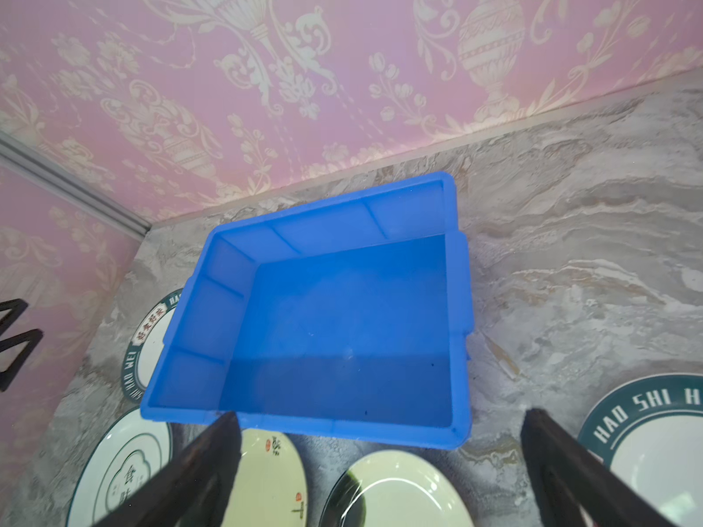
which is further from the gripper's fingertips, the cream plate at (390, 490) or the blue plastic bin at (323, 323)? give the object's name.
The blue plastic bin.
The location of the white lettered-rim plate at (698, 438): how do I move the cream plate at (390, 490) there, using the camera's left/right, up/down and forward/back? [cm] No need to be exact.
23 centimetres to the right, 8 centimetres up, 6 centimetres back.
